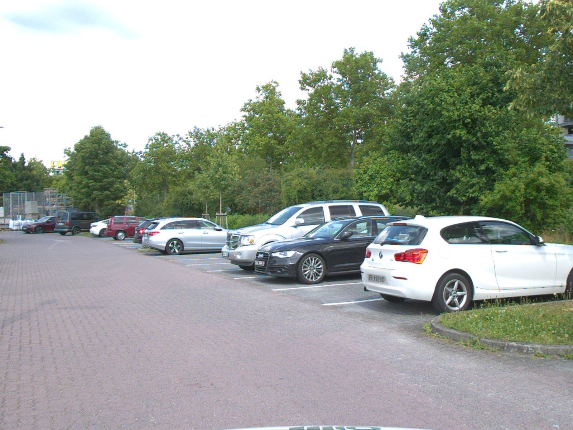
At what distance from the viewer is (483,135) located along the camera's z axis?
64.6 ft

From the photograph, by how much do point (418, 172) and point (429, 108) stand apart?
2.33 m

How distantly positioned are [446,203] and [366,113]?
844 inches

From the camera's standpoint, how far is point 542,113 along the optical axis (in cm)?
855

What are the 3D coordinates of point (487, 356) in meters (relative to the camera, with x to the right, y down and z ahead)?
(2.19, 1.47, 6.24)

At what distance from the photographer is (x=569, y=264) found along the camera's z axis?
28.8 feet

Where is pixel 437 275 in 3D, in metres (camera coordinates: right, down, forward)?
(2.23, 0.85, 8.48)

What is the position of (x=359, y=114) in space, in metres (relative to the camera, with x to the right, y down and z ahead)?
(5.21, -6.77, 40.87)

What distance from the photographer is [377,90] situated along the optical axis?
43083 mm

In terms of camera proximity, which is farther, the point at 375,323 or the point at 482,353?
the point at 375,323

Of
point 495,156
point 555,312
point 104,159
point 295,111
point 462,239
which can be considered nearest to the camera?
point 555,312

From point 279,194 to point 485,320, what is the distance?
101ft

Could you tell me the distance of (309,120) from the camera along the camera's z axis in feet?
141

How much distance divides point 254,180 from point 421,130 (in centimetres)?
2120

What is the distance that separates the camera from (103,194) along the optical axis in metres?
59.7

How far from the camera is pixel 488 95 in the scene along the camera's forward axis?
68.5ft

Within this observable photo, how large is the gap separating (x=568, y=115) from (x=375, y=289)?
388cm

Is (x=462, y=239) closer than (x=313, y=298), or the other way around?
(x=462, y=239)

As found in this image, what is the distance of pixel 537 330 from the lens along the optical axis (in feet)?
22.7

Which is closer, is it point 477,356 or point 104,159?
point 477,356

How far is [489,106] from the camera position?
71.1 ft

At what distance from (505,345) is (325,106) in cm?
4085

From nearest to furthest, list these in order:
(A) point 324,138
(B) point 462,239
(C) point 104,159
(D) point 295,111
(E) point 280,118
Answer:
(B) point 462,239
(A) point 324,138
(D) point 295,111
(E) point 280,118
(C) point 104,159
